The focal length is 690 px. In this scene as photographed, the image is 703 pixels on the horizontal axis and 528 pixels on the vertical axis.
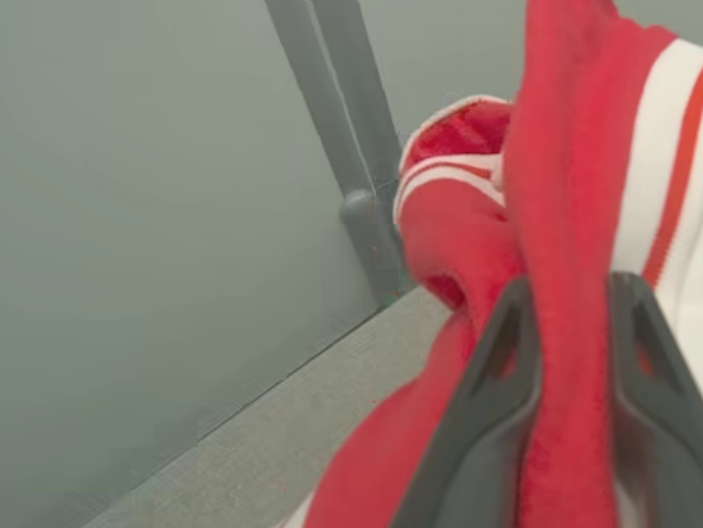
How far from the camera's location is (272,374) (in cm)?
75.1

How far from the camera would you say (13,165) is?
0.546m

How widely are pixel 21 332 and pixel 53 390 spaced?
0.063 meters

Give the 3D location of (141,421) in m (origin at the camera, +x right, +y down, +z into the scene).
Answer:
(-0.185, 0.144, 0.699)

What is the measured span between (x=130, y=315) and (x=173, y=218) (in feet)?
0.305

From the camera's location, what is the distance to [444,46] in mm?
678

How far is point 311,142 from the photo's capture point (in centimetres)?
65.4

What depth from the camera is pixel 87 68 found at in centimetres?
53.8

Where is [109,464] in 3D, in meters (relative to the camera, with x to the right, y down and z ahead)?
(-0.213, 0.184, 0.704)

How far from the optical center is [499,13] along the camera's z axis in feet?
2.242

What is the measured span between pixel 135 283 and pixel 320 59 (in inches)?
9.63

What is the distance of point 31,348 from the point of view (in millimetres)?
616

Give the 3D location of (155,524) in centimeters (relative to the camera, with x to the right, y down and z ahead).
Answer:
(-8.7, 12.0, 34.9)

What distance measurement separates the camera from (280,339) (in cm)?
74.0

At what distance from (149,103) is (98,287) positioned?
0.512 feet

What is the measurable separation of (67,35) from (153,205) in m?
0.142

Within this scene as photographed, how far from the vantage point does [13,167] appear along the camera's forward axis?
54.6 cm

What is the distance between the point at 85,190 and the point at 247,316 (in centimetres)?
19.3
